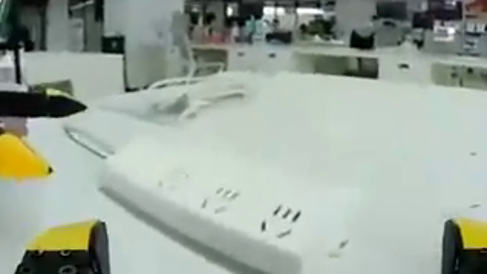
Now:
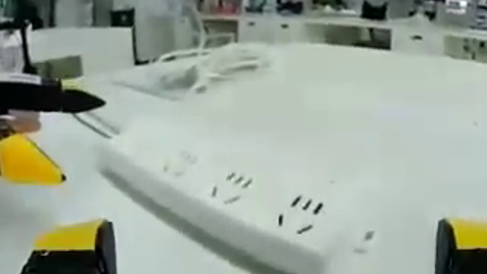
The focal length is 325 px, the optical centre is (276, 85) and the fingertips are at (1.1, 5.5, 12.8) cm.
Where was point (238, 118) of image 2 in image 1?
[226, 140]
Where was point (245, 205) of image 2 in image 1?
[231, 215]
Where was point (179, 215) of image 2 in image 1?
[170, 224]
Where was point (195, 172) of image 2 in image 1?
[185, 187]
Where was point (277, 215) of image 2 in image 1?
[260, 222]
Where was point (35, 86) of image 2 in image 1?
[23, 94]
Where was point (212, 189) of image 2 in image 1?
[202, 201]
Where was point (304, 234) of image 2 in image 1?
[284, 238]
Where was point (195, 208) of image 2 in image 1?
[184, 218]
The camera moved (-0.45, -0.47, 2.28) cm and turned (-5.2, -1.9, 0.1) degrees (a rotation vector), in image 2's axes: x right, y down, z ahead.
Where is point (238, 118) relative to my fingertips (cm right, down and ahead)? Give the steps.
Same point in image 1: (226, 140)
Lens distortion: small
Without the rotation = (226, 140) rotated by (5.2, 1.9, -0.1) degrees = (238, 110)
Shift in y = 110 - 118 = -8 px, too small to triangulate
Estimated depth: about 37.8 cm
Right of the camera = (x - centre x) * depth / focal length = (238 - 276) * 37.8 / 325 = -4.4 cm
Down from the camera = (y - centre y) * depth / focal length = (118 - 85) * 37.8 / 325 = 3.8 cm
From the fingertips = (right, down, depth) - fingertips = (-4.4, 3.8, 37.8) - (1.1, 5.5, 12.8) = (-5.5, -1.7, 25.0) cm
Would closing now pinch that exact spot? no
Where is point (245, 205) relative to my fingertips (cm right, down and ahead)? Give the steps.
Same point in image 1: (231, 215)
Lens distortion: small
Without the rotation = (231, 215) rotated by (5.2, 1.9, -0.1) degrees = (243, 182)
Shift in y = 182 - 205 = -23 px
Pixels from centre = 182 - 85 = 97 px
Depth = (focal length * move down - pixels from centre * move ahead) / shift = (325 * (-0.47) - 97 * 2.28) / (-23) = (-152.75 - 221.16) / (-23) = -373.91 / (-23) = 16.3 cm
Right of the camera: about -1.6 cm
Down from the camera: about 6.4 cm
From the fingertips = (right, down, depth) - fingertips = (-1.6, 6.4, 16.3) - (1.1, 5.5, 12.8) = (-2.7, 0.9, 3.5) cm
Would closing now pinch that exact spot? no
